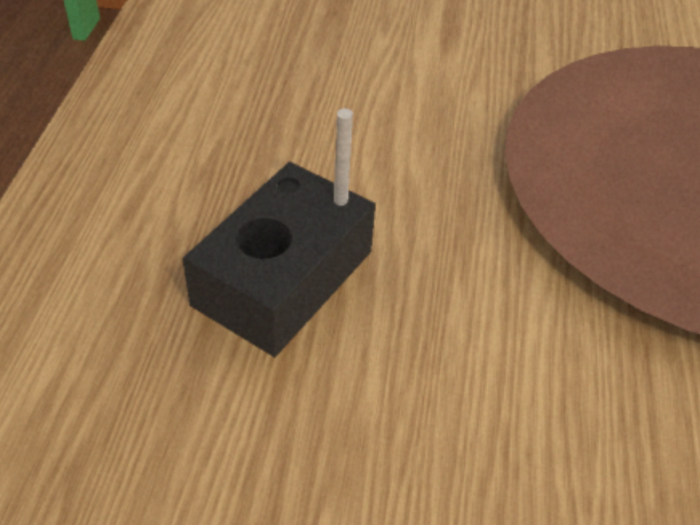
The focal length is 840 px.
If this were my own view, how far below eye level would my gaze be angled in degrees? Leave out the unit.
48
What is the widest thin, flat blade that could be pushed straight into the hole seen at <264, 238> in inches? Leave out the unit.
1.1
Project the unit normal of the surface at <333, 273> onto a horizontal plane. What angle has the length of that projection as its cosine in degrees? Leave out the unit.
0
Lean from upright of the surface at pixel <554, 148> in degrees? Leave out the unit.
81
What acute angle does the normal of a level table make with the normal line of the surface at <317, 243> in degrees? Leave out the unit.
0
